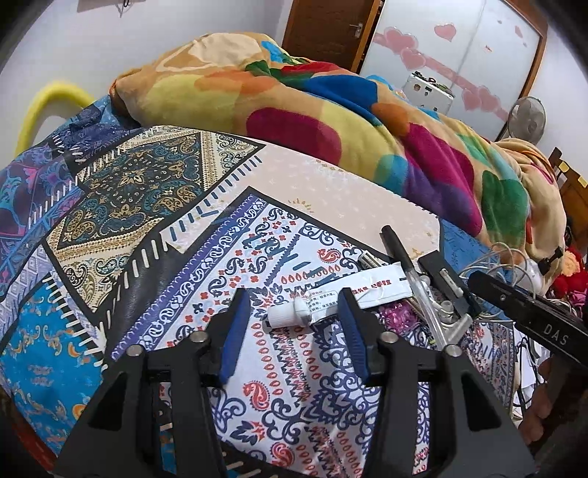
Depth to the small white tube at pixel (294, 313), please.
approximately 118 mm
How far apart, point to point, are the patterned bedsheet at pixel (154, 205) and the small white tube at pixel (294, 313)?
approximately 143 mm
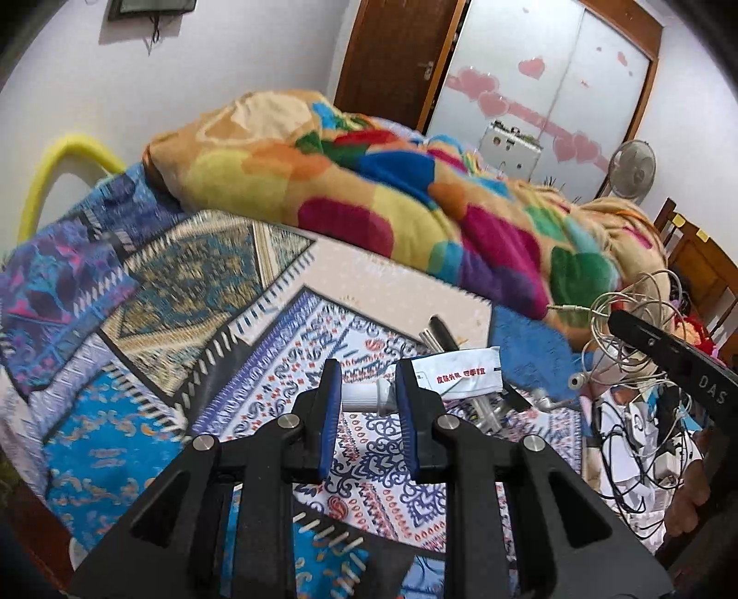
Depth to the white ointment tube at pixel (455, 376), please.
approximately 139 mm
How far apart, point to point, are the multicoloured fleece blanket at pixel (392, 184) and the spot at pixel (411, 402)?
approximately 395 mm
